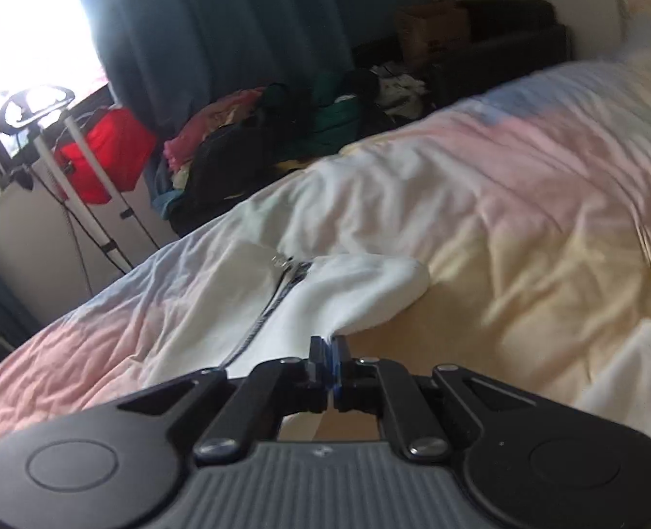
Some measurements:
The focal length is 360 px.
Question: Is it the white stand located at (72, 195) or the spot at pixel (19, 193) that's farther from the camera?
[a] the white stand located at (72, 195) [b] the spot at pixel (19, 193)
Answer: [b] the spot at pixel (19, 193)

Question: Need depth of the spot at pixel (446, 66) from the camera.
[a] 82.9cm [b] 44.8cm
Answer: [a] 82.9cm

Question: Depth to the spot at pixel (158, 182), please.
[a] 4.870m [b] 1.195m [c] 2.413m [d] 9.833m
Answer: [b] 1.195m

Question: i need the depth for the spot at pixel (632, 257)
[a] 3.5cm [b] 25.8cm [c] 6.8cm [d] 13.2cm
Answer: [b] 25.8cm

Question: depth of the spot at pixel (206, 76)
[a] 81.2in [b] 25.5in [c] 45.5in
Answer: [c] 45.5in

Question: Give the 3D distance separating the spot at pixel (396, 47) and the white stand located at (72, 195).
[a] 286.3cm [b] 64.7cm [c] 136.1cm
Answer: [c] 136.1cm

